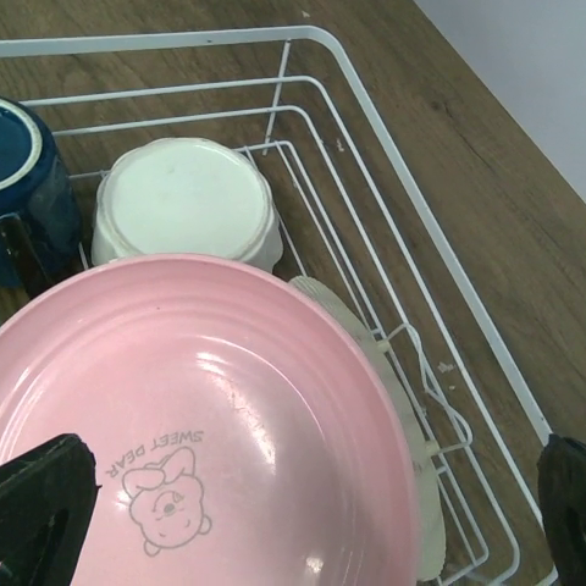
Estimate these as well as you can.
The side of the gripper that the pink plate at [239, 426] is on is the left.
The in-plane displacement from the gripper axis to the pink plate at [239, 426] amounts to 0.032 meters left and 0.065 meters down.
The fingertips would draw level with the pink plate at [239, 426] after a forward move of 0.087 meters.
